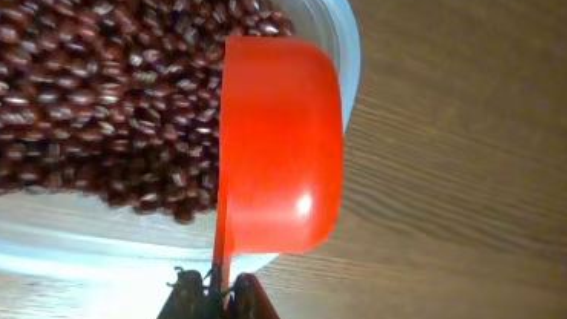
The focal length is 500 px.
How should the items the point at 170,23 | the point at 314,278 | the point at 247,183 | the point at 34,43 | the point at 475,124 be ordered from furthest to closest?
the point at 475,124
the point at 314,278
the point at 170,23
the point at 34,43
the point at 247,183

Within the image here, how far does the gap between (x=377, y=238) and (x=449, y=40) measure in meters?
0.121

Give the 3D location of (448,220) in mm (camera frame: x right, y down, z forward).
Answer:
(101, 37, 328)

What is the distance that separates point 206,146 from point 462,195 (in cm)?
19.8

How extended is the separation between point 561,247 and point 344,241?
0.631ft

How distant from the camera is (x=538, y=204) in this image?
14.38 inches

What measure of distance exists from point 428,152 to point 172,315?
25.3 cm

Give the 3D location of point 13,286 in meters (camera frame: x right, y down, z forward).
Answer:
(-0.120, 0.057, 0.214)

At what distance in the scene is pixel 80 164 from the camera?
17.0 cm

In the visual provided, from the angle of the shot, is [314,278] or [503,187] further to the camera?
[503,187]

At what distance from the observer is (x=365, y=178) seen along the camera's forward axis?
0.289m

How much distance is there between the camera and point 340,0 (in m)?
0.164

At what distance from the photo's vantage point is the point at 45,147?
0.528 ft

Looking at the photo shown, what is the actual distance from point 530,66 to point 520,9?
0.125 ft

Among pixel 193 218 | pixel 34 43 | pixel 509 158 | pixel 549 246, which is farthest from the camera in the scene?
pixel 549 246

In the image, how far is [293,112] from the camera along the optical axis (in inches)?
3.94

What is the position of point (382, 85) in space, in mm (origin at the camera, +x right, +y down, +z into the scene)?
(53, -41, 276)

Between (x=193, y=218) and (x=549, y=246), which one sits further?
(x=549, y=246)

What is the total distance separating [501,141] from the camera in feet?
1.087

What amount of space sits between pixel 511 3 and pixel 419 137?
97mm

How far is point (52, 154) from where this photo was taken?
16.2 cm

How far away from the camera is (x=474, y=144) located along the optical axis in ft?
1.053

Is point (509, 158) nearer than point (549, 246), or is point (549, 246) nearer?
point (509, 158)
